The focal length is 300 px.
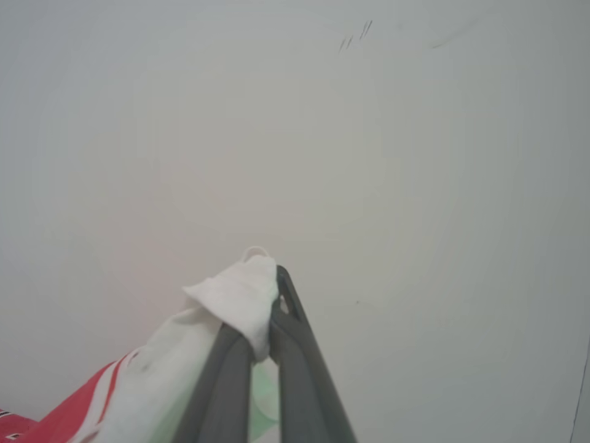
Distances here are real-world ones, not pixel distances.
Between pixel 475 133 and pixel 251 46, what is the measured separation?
0.860 feet

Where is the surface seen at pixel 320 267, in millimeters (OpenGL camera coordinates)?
(28, -51, -341)

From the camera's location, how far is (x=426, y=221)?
33.6 centimetres

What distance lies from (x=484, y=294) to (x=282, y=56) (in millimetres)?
339

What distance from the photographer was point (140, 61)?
346mm

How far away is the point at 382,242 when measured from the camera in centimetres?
33.8

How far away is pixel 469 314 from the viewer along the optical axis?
33.5cm

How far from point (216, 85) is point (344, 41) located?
0.153 m

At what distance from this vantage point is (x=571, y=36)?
0.330 m

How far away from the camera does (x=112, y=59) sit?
346 mm

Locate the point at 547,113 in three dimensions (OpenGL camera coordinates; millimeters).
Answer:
(259, 111, -329)

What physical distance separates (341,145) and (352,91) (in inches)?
2.39

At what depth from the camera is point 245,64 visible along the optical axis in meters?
0.345

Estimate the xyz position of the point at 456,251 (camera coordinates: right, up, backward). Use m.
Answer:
(0.168, -0.032, -0.335)

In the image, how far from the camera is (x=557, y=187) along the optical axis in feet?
1.084

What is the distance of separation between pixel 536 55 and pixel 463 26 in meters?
0.081

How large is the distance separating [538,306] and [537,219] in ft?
0.300

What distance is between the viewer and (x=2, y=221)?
37.6cm
